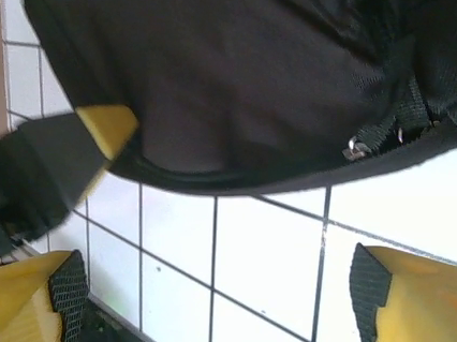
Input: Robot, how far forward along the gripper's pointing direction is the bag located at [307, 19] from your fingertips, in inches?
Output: Approximately 5.8in.
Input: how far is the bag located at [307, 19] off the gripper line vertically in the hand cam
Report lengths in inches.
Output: 0.8in up.
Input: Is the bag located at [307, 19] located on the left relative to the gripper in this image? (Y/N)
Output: N.
